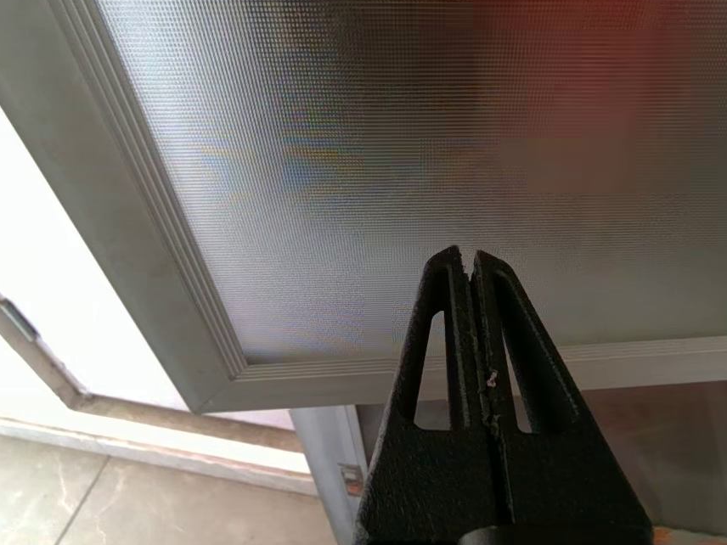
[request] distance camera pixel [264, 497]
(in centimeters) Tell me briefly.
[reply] From where the picture was taken, pixel [264, 497] is about 119.9 cm away.
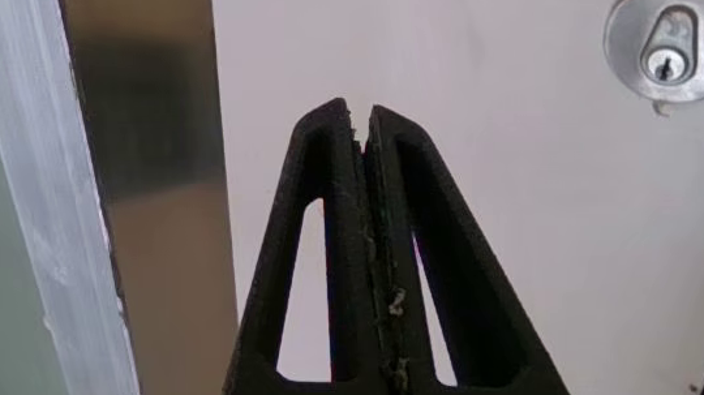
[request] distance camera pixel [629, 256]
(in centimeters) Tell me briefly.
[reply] From where the picture was taken, pixel [629, 256] is about 36.5 cm away.
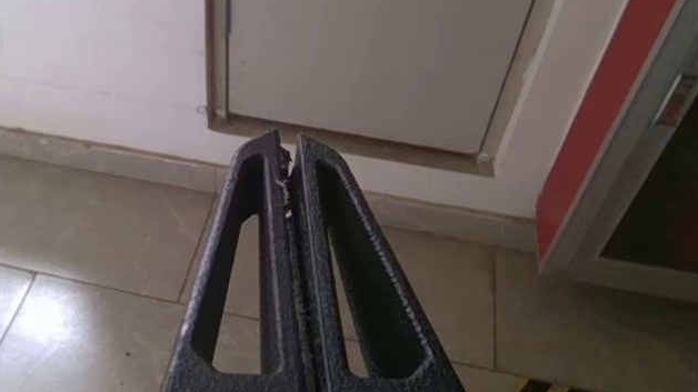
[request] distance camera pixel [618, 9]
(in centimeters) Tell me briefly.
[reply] From where the picture was taken, pixel [618, 9] is about 115.4 cm away.
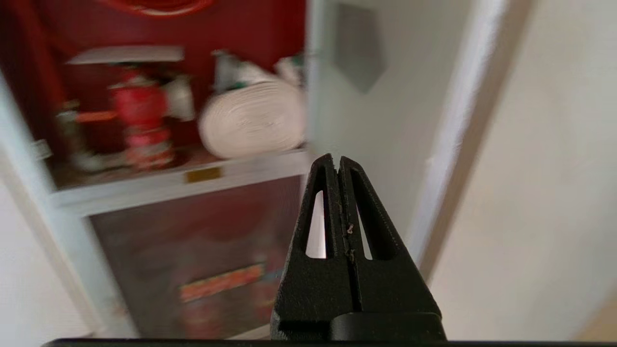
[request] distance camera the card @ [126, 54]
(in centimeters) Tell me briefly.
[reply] From where the picture was taken, the card @ [126, 54] is about 61.8 cm away.
